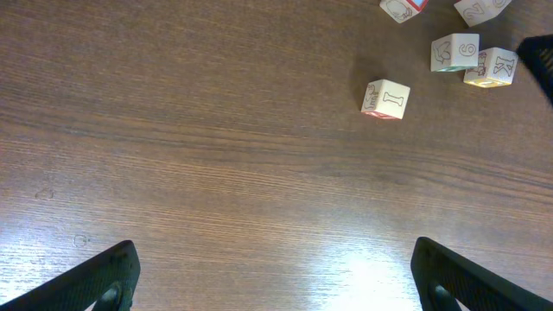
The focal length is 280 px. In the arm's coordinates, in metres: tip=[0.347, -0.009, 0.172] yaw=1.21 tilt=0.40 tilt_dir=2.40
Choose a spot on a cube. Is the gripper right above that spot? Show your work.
Cube: pixel (454, 54)
Spot straight below the gripper: (246, 174)
Error right in the picture ≈ 0.195 m
Error up in the picture ≈ 0.117 m
Picture right, in the arm's axes = (cos(yaw), sin(yaw)) = (cos(1.21), sin(1.21)) = (0.353, 0.936)
Picture up, in the arm's axes = (-sin(yaw), cos(yaw)) = (-0.936, 0.353)
Move = error right × picture right + error up × picture up = 0.195 × (0.353, 0.936) + 0.117 × (-0.936, 0.353) = (-0.041, 0.224) m
Target = tip + move = (0.347, -0.009) + (-0.041, 0.224) = (0.306, 0.215) m
Distance to move = √((-0.041)² + 0.224²) = 0.228 m
Lined up (within 0.02 m)? 0.228 ≥ 0.02, so no
